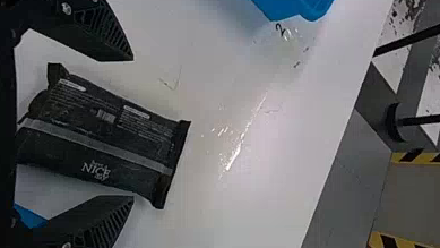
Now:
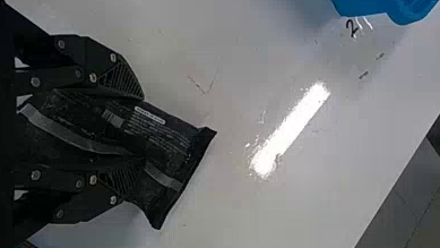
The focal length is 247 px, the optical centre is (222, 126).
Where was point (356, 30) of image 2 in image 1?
[284, 30]
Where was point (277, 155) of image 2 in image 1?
[241, 135]
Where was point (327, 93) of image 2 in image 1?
[271, 81]
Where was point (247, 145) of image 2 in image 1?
[213, 130]
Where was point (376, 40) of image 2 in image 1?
[300, 37]
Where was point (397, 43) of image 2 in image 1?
[317, 39]
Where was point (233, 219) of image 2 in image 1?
[214, 193]
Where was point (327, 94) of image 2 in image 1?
[271, 82]
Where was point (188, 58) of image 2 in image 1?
[155, 64]
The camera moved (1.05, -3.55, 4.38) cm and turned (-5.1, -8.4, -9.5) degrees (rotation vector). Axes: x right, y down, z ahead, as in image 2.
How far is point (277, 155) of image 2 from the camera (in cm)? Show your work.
In image 1: (241, 135)
Lens distortion: small
Without the rotation = (241, 135) rotated by (5.1, 8.4, 9.5) degrees = (278, 119)
Disparity in y = 119 - 155 = -36 px
Pixels from centre = 119 - 126 = -7 px
Depth = (focal length * move down - pixels from centre * move ahead) / disparity = (247 * (-3.55) - (-7) * 4.38) / (-36) = (-876.85 - (-30.66)) / (-36) = -846.19 / (-36) = 23.5 cm
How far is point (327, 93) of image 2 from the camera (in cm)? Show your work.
In image 1: (271, 81)
Lens distortion: small
Without the rotation = (271, 81) rotated by (5.1, 8.4, 9.5) degrees = (321, 68)
Disparity in y = 68 - 93 = -25 px
Pixels from centre = 68 - 126 = -58 px
Depth = (focal length * move down - pixels from centre * move ahead) / disparity = (247 * (-3.55) - (-58) * 4.38) / (-25) = (-876.85 - (-254.04)) / (-25) = -622.81 / (-25) = 24.9 cm
